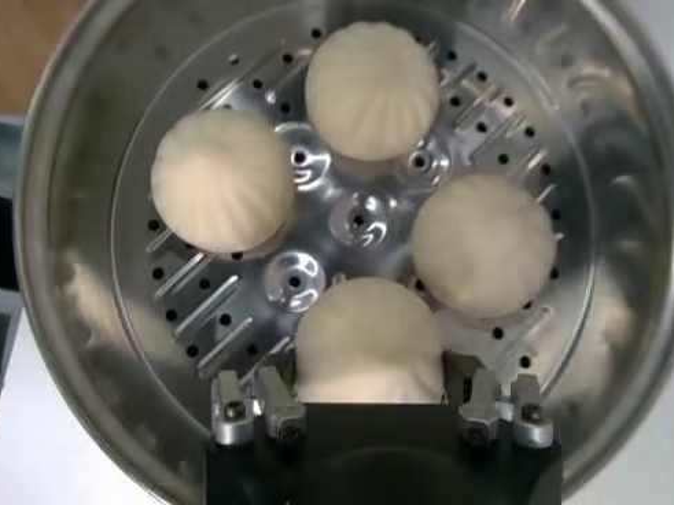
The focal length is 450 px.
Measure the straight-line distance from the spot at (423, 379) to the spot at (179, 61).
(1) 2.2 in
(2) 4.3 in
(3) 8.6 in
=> 3
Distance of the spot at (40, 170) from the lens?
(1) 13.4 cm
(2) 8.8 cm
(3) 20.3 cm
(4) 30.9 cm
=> 3
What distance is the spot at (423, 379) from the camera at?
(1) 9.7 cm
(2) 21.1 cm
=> 2
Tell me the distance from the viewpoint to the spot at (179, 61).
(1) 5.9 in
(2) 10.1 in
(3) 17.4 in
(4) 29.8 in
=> 2
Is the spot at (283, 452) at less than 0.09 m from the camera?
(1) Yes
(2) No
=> 2
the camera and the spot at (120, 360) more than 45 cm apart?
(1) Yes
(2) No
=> 2
